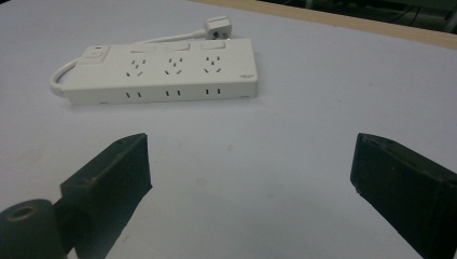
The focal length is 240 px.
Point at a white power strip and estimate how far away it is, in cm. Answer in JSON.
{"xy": [181, 70], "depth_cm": 26.1}
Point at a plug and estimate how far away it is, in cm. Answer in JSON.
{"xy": [218, 25], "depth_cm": 31.1}
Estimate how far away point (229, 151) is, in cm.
21.9
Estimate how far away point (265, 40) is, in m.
0.343
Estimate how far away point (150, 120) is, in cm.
24.8
